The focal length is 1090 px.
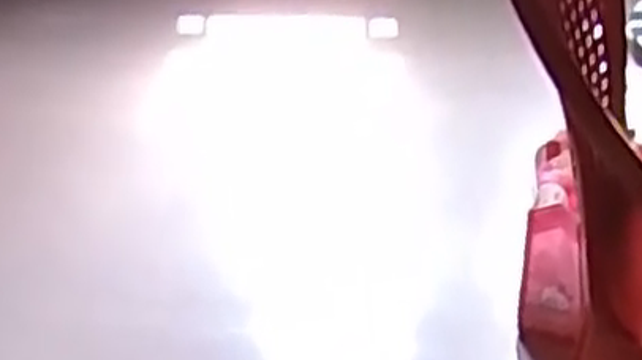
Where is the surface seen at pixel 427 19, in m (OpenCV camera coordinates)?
(0.248, -0.374, 2.534)

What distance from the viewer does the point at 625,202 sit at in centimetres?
94.4

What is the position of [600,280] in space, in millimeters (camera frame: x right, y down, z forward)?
(248, 89, 977)

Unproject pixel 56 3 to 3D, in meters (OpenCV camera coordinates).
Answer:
(-0.635, -0.423, 2.575)

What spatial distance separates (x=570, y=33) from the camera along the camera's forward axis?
3.123 ft

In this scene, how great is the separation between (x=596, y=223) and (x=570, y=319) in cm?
43.5

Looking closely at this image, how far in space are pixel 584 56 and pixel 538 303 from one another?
0.499m

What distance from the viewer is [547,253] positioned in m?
1.382

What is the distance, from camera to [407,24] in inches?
101.94

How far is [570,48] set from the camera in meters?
0.951

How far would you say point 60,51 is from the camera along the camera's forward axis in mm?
2660

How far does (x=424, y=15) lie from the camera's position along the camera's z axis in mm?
2531

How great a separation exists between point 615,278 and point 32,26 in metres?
1.976

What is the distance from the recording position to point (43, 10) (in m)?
2.599

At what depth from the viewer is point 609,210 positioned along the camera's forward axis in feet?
3.148
